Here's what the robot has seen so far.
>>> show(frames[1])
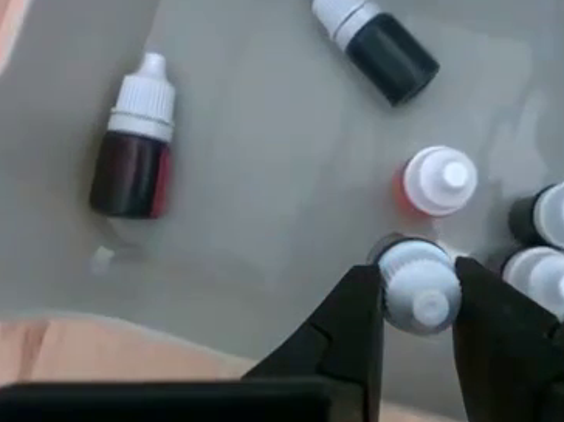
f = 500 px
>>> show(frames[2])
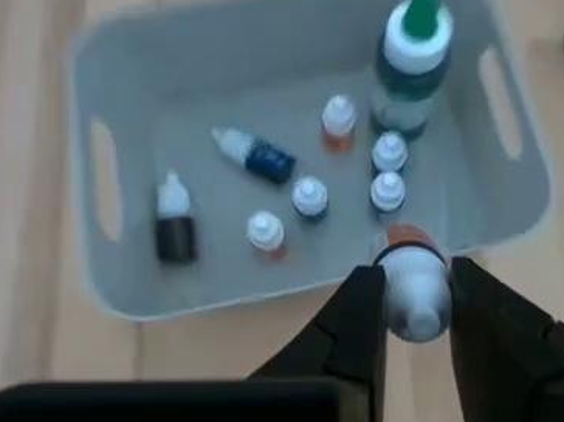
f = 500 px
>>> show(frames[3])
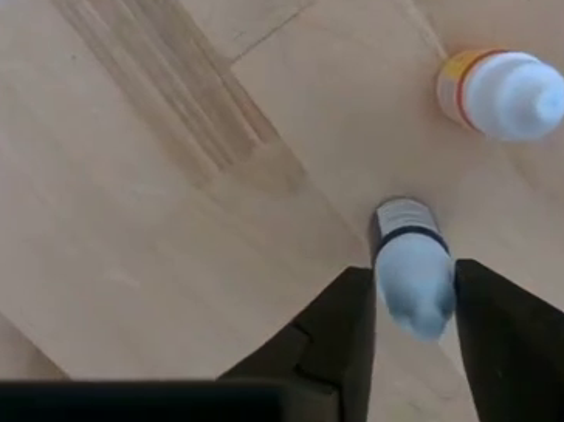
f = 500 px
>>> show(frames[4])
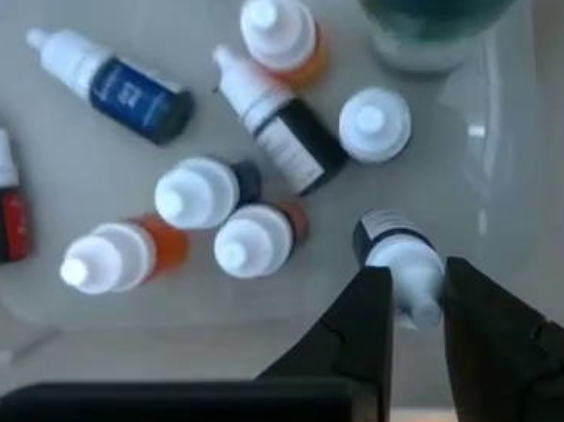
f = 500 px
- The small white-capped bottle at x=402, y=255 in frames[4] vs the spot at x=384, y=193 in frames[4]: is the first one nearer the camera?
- Yes.
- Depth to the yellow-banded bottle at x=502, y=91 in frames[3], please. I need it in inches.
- 3.3 inches.
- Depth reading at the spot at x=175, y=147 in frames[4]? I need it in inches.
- 6.4 inches, roughly.
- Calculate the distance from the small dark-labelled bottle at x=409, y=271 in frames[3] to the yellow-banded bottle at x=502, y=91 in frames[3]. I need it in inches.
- Somewhere around 1.6 inches.
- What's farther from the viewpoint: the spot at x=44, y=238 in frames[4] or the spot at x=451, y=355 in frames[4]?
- I'd go with the spot at x=44, y=238 in frames[4].
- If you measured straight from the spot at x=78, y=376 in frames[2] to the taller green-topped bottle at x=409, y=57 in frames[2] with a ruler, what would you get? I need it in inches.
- My estimate is 9.0 inches.
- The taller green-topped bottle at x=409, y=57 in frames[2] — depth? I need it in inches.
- That's 8.1 inches.
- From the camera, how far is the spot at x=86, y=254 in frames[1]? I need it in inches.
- I'd estimate 6.1 inches.
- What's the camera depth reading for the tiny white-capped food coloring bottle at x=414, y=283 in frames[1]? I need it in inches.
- 3.5 inches from the camera.
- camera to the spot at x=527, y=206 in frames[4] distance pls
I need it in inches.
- I'd estimate 5.7 inches.
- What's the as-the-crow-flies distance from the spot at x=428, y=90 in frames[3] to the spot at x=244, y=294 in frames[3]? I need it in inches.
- 2.9 inches or so.
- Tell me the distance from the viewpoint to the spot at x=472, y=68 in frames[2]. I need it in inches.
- Depth: 9.7 inches.
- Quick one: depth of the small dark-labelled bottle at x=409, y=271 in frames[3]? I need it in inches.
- Estimated at 3.9 inches.
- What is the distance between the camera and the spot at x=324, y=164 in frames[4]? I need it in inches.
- Roughly 5.3 inches.
